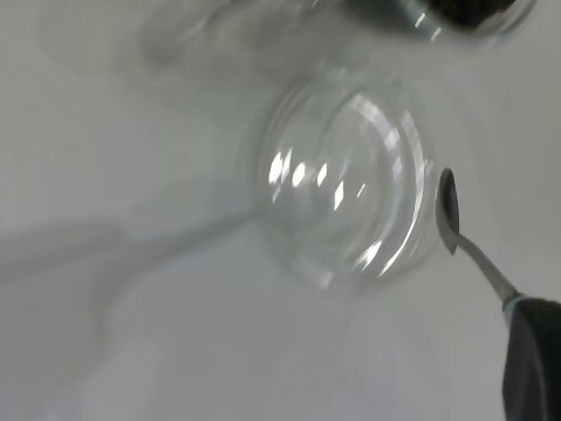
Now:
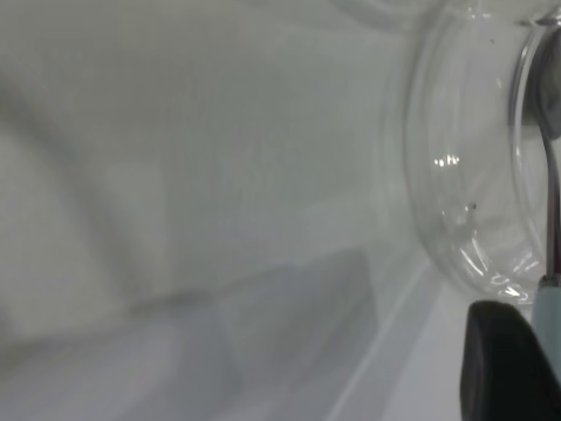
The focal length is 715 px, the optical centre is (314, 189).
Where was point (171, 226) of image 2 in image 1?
[181, 203]
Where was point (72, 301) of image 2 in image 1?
[131, 241]
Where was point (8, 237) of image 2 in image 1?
[99, 209]
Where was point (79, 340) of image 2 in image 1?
[135, 260]
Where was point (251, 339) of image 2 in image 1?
[231, 265]
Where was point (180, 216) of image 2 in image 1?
[187, 197]
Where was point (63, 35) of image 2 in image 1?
[122, 108]
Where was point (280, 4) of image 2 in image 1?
[241, 76]
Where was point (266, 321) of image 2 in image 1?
[240, 255]
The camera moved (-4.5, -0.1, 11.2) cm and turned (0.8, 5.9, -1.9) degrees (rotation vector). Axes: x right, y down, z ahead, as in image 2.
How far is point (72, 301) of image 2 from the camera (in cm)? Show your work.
In image 1: (131, 241)
Lens distortion: small
With the camera's turn undone = (131, 241) rotated by (-0.8, -5.9, 1.9) degrees = (48, 245)
Disparity in y = 245 - 301 = -56 px
Pixels from centre = 245 - 189 = 56 px
Depth = (focal length × move down - pixels from centre × move ahead) / disparity = (715 × (-0.1) - 56 × 11.2) / (-56) = (-71.5 - 627.2) / (-56) = -698.7 / (-56) = 12.5 cm
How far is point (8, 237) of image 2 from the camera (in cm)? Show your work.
In image 1: (99, 209)
Lens distortion: small
With the camera's turn undone = (99, 209) rotated by (-0.8, -5.9, 1.9) degrees = (15, 211)
Disparity in y = 211 - 237 = -26 px
Pixels from centre = 211 - 189 = 22 px
Depth = (focal length × move down - pixels from centre × move ahead) / disparity = (715 × (-0.1) - 22 × 11.2) / (-26) = (-71.5 - 246.4) / (-26) = -317.9 / (-26) = 12.2 cm
